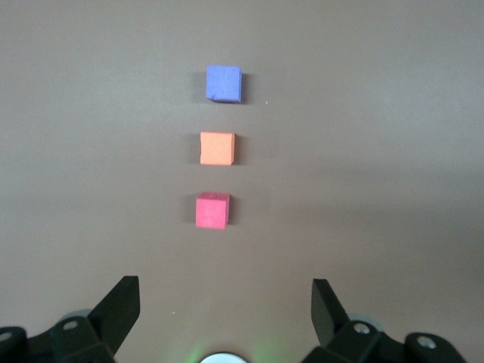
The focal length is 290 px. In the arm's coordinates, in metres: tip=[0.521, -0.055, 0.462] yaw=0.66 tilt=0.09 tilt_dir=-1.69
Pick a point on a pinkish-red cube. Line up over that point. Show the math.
Pinkish-red cube: pixel (212, 204)
Going straight down, the gripper lands at: (253, 181)
Error right in the image: about -0.078 m
Error up in the image: about -0.038 m
Image right, in the arm's axes = (cos(yaw), sin(yaw)) = (cos(0.66), sin(0.66)) = (0.790, 0.613)
Image up, in the arm's axes = (-sin(yaw), cos(yaw)) = (-0.613, 0.790)
Move = error right * image right + error up * image up = -0.078 * (0.790, 0.613) + (-0.038) * (-0.613, 0.790) = (-0.038, -0.078) m
New position = tip + move = (0.521, -0.055) + (-0.038, -0.078) = (0.483, -0.133) m
Distance to move = sqrt((-0.038)^2 + (-0.078)^2) = 0.087 m
Lined up already (within 0.02 m)? 0.087 >= 0.02, so no
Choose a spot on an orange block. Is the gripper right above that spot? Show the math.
Orange block: pixel (217, 144)
Going straight down, the gripper lands at: (253, 181)
Error right in the image: about -0.064 m
Error up in the image: about 0.081 m
Image right, in the arm's axes = (cos(yaw), sin(yaw)) = (cos(0.66), sin(0.66)) = (0.790, 0.613)
Image up, in the arm's axes = (-sin(yaw), cos(yaw)) = (-0.613, 0.790)
Move = error right * image right + error up * image up = -0.064 * (0.790, 0.613) + 0.081 * (-0.613, 0.790) = (-0.100, 0.025) m
New position = tip + move = (0.521, -0.055) + (-0.100, 0.025) = (0.421, -0.030) m
Distance to move = sqrt((-0.100)^2 + 0.025^2) = 0.103 m
Lined up (within 0.02 m)? 0.103 >= 0.02, so no
